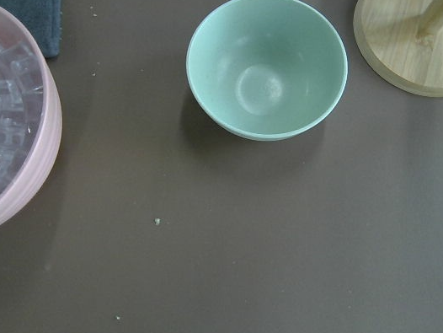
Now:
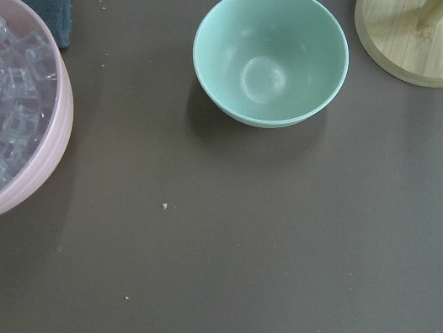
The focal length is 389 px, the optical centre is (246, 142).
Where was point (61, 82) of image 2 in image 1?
[47, 95]
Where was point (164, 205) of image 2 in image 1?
[157, 220]
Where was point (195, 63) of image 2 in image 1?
[189, 73]
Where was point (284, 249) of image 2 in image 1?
[281, 266]
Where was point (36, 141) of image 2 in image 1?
[22, 157]
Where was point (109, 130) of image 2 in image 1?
[99, 142]
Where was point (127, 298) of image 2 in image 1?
[118, 318]
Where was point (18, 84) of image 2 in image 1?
[3, 96]
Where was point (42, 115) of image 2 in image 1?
[28, 130]
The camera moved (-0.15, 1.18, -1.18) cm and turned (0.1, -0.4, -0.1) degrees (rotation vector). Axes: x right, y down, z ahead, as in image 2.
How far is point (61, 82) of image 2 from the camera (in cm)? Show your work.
Same point in image 1: (47, 95)
Lens distortion: small
Without the rotation = (47, 95) rotated by (-0.1, 0.4, 0.1) degrees = (51, 96)
Shift in y = 96 − 82 = 14 px
Pixels from centre = 96 − 142 = -46 px
Depth = (focal length × move down − pixels from centre × move ahead) ÷ shift = (389 × 1.18 − (-46) × (-1.18)) ÷ 14 = (459.02 − 54.28) ÷ 14 = 404.74 ÷ 14 = 28.9 cm
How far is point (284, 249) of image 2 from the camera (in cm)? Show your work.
Same point in image 1: (281, 266)
Lens distortion: small
Without the rotation = (281, 266) rotated by (-0.1, 0.4, 0.1) degrees = (284, 267)
Shift in y = 267 − 249 = 18 px
Pixels from centre = 267 − 142 = 125 px
Depth = (focal length × move down − pixels from centre × move ahead) ÷ shift = (389 × 1.18 − 125 × (-1.18)) ÷ 18 = (459.02 − (-147.5)) ÷ 18 = 606.52 ÷ 18 = 33.7 cm
